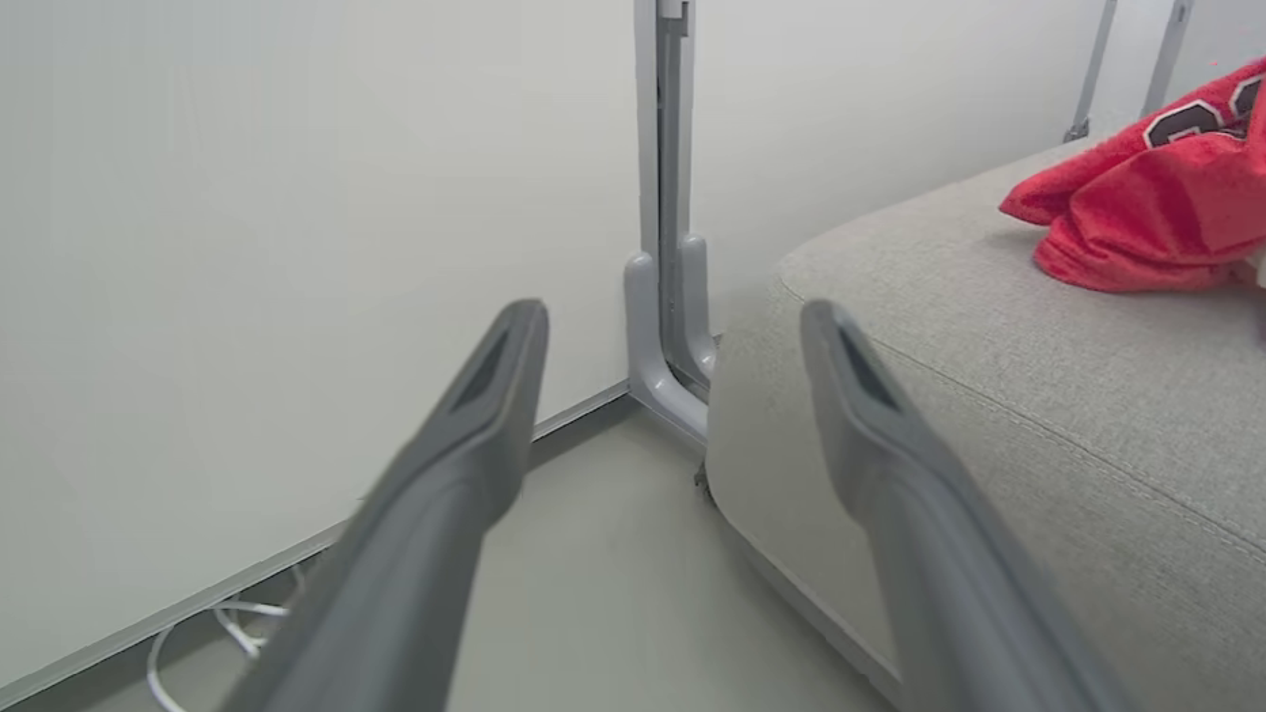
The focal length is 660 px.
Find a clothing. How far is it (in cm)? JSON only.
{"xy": [1254, 186], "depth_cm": 33.6}
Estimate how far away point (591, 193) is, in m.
0.671
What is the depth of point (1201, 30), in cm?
115.1
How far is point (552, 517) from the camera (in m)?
0.713
